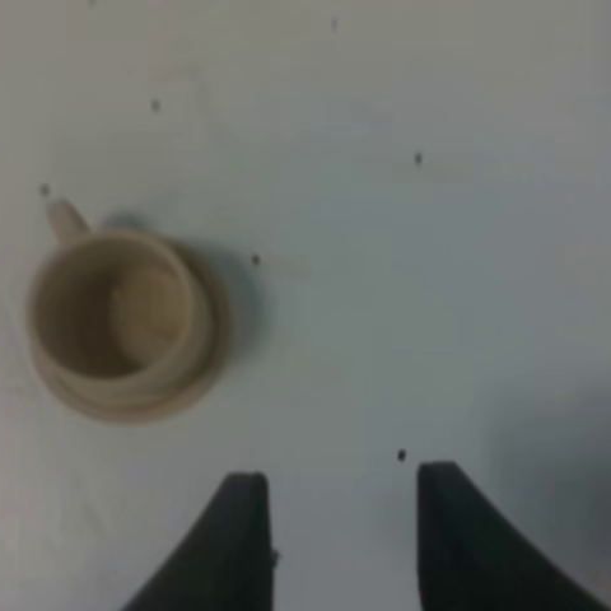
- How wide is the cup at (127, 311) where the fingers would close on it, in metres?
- 0.074 metres.
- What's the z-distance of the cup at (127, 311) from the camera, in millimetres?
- 294 millimetres.
